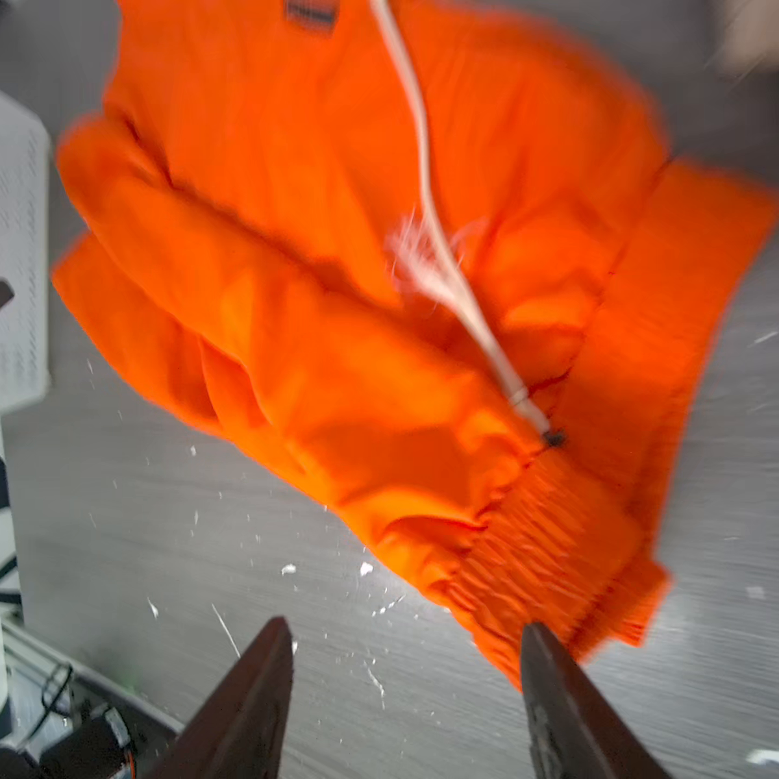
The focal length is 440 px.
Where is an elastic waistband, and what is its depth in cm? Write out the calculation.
Pixel: (546, 539)
Edges: (511, 678), (763, 188)
Apparent span = √((763 − 511)² + (678 − 188)²) = 551 px
True span ≈ 20.8 cm
Depth = focal length × true span ÷ apparent span = 440 × 20.8 ÷ 551 = 16.6 cm
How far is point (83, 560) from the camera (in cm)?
50.1
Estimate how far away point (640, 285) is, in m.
0.199
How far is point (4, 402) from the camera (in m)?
0.456
